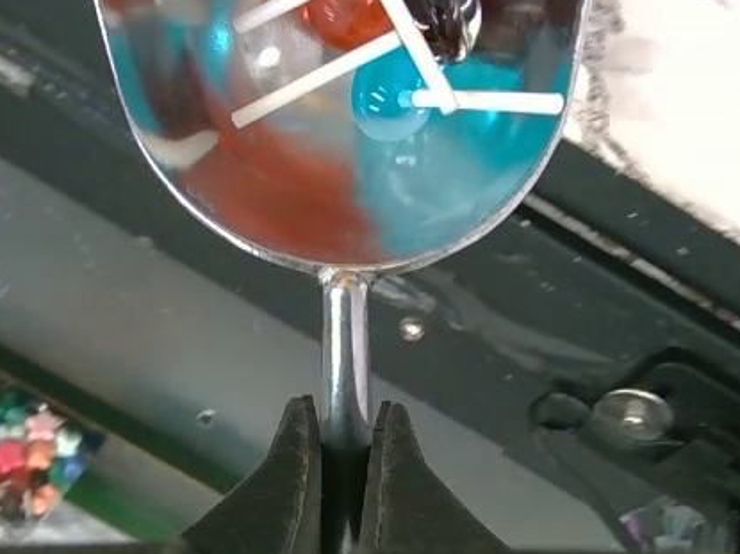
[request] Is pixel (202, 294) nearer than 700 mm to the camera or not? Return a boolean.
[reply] True
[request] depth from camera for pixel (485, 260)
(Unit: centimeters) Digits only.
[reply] 26.7
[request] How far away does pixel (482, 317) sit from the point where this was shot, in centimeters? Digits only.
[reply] 28.6
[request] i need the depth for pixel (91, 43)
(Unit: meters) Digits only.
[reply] 0.278
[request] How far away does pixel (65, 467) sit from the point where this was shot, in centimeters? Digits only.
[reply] 52.0
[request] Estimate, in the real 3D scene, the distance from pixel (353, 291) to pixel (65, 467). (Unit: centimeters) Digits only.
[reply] 49.2
